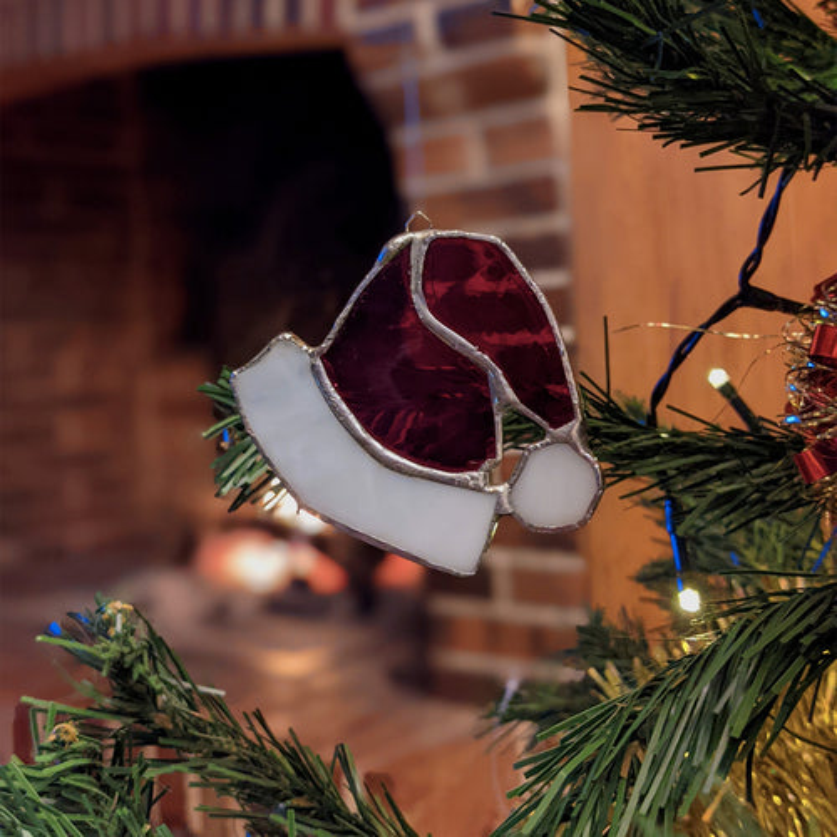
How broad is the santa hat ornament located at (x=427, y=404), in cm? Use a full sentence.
Side to side, the width of the santa hat ornament located at (x=427, y=404) is about 9.0 centimetres.
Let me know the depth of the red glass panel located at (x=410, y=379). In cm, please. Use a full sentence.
The distance from the camera to the red glass panel located at (x=410, y=379) is 38.8 centimetres.
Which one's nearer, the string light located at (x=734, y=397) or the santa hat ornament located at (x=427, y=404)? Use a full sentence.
Of the string light located at (x=734, y=397) and the santa hat ornament located at (x=427, y=404), the lower depth value goes to the santa hat ornament.
